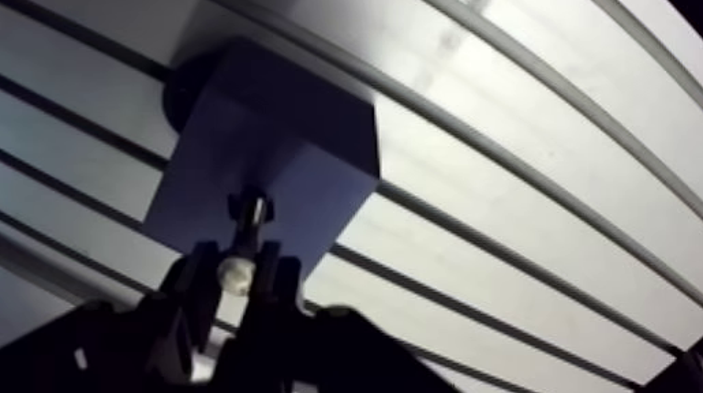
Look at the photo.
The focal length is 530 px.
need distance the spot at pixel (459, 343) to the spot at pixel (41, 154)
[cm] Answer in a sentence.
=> The distance from the spot at pixel (459, 343) to the spot at pixel (41, 154) is 30.0 cm.
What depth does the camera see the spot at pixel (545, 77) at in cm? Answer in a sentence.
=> In camera coordinates, the spot at pixel (545, 77) has a depth of 25.2 cm.
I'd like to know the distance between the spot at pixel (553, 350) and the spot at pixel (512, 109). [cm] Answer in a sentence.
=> The spot at pixel (553, 350) and the spot at pixel (512, 109) sit about 20.6 cm from each other.
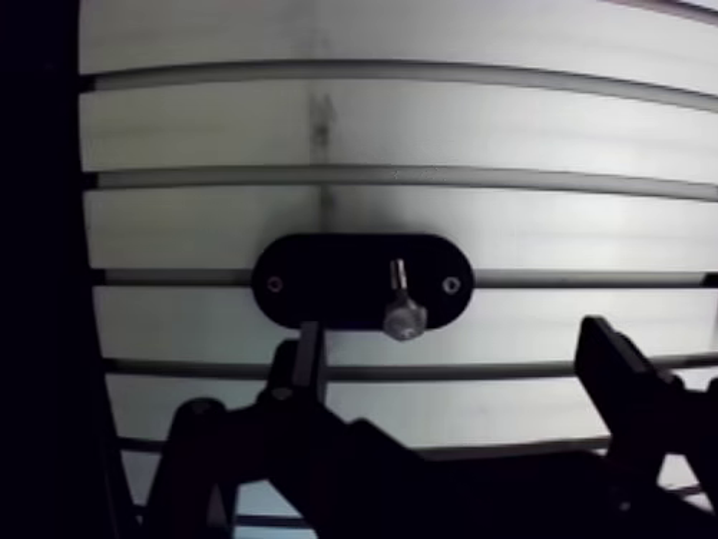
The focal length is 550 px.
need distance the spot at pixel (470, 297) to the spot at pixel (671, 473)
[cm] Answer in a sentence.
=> The distance from the spot at pixel (470, 297) to the spot at pixel (671, 473) is 20.0 cm.
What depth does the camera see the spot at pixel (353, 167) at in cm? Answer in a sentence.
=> In camera coordinates, the spot at pixel (353, 167) has a depth of 25.7 cm.
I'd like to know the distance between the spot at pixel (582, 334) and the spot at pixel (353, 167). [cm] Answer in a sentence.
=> The spot at pixel (582, 334) and the spot at pixel (353, 167) sit about 13.7 cm from each other.
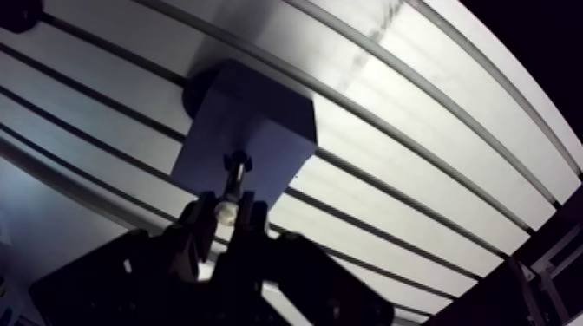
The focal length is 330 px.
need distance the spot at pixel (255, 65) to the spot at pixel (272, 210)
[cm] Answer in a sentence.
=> The distance from the spot at pixel (255, 65) to the spot at pixel (272, 210) is 14.5 cm.
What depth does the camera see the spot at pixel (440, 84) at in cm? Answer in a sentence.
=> In camera coordinates, the spot at pixel (440, 84) has a depth of 24.7 cm.
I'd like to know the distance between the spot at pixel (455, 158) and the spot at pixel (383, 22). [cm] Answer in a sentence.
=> The spot at pixel (455, 158) and the spot at pixel (383, 22) sit about 14.6 cm from each other.
